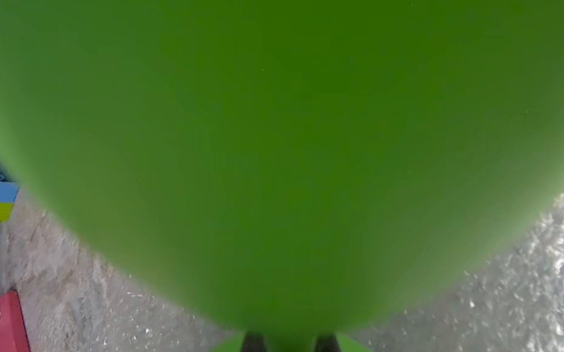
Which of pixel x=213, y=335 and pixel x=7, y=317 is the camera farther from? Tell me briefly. Pixel x=7, y=317.
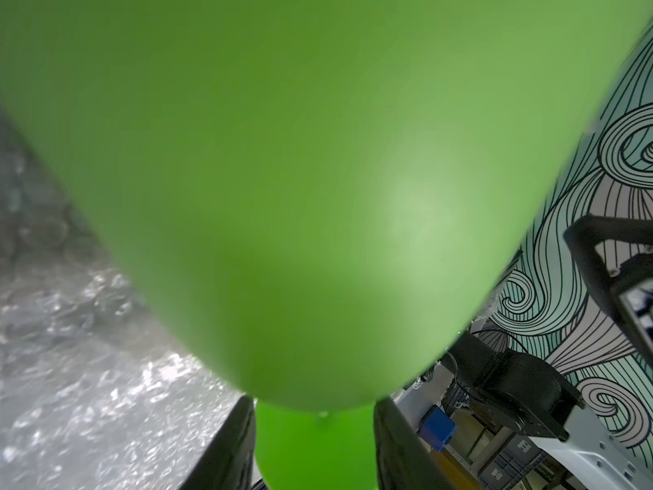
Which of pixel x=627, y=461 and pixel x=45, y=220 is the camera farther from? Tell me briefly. Pixel x=627, y=461.
